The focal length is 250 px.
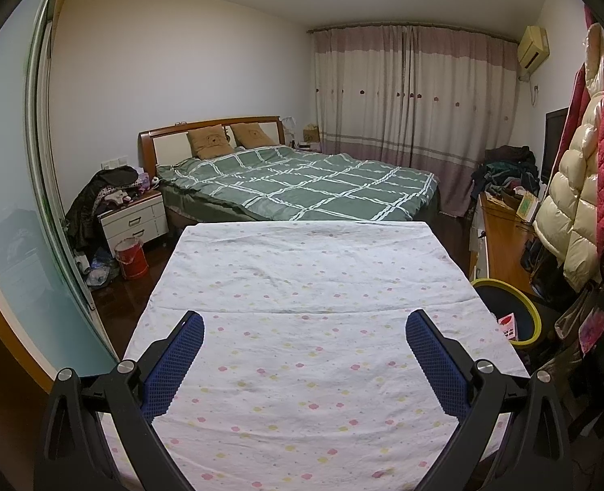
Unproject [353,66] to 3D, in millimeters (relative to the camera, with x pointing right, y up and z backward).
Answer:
(732, 2534, -2785)

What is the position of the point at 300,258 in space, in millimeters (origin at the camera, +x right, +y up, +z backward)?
(-3, -26, -524)

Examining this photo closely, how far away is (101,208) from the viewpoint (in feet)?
4.693

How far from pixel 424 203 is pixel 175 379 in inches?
63.63

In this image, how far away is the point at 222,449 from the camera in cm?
18.4

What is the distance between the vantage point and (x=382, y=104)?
2.827 metres

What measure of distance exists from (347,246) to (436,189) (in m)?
1.827

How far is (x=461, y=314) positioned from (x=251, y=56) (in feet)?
11.024

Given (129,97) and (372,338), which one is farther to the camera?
(129,97)

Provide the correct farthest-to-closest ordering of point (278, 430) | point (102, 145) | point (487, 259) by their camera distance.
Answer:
1. point (102, 145)
2. point (487, 259)
3. point (278, 430)

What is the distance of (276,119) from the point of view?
3077mm

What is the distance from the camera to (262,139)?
2.719 meters

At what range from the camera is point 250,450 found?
0.188 m

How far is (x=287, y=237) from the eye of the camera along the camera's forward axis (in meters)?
0.590

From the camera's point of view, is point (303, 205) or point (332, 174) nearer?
point (303, 205)

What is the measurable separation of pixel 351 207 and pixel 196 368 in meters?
1.116

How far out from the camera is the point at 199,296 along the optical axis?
1.325 feet

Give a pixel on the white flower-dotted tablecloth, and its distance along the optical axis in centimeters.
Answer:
(304,270), 48.4 centimeters
